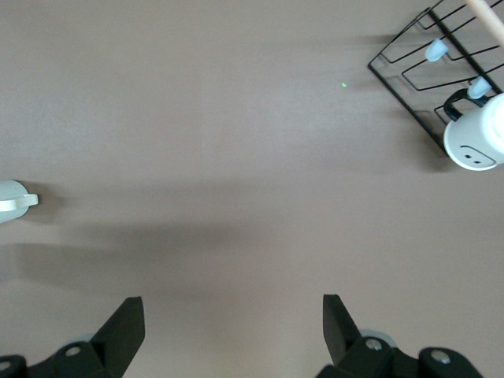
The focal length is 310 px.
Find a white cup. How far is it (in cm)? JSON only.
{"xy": [16, 200], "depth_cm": 52.7}
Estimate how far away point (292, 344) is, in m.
0.61
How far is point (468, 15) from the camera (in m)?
0.50
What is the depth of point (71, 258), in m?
0.60
